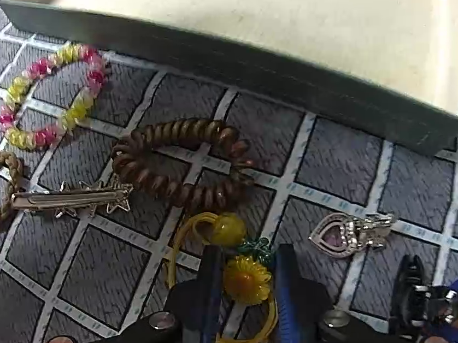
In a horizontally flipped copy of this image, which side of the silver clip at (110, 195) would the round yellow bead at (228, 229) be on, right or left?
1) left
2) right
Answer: 1
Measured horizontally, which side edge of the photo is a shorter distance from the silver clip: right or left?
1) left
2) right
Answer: 1
